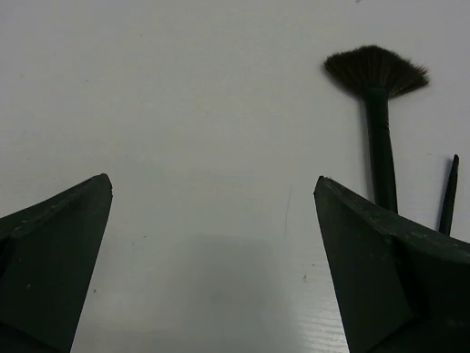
Input: Suppose a pointer is wrongly resting on the black fan brush at 372,71 instead of the thin black brush at 446,214. To fix it, should it slide left or right in the picture?
Output: right
Input: Which side of the black fan brush at 372,71, left or right as the camera sees it, would you poke so that it slides closer to the thin black brush at 446,214?
Output: left
